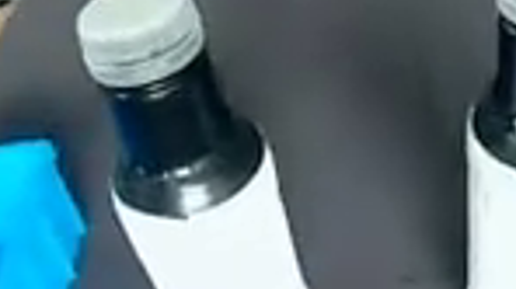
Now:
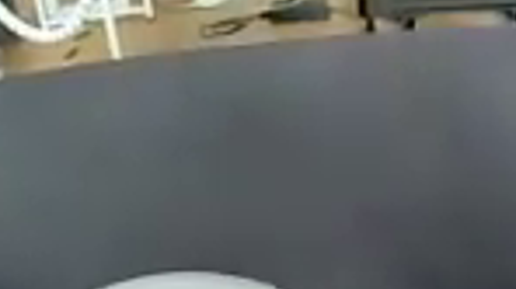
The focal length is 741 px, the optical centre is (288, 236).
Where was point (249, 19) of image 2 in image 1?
out of view
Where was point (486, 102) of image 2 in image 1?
out of view
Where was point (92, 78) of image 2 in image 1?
out of view
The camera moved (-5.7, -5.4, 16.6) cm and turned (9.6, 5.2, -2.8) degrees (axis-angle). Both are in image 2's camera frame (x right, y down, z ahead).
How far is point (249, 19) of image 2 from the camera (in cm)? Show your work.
Same point in image 1: out of view, so can't triangulate
Depth by eye ≈ 256.9 cm
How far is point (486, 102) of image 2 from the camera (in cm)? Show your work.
Same point in image 1: out of view, so can't triangulate
Depth by eye ≈ 49.6 cm
